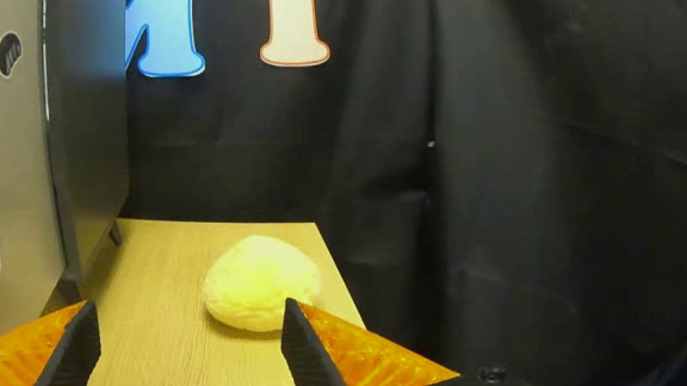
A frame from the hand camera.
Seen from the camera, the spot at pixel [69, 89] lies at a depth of 28 cm.
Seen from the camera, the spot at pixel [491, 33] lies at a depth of 67 cm.
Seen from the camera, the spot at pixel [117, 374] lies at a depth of 32 cm.
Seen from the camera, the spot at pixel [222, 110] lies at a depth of 68 cm.
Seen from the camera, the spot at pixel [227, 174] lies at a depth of 73 cm.
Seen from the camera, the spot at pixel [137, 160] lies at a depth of 64 cm.
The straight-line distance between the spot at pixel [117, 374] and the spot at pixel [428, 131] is 74 cm.
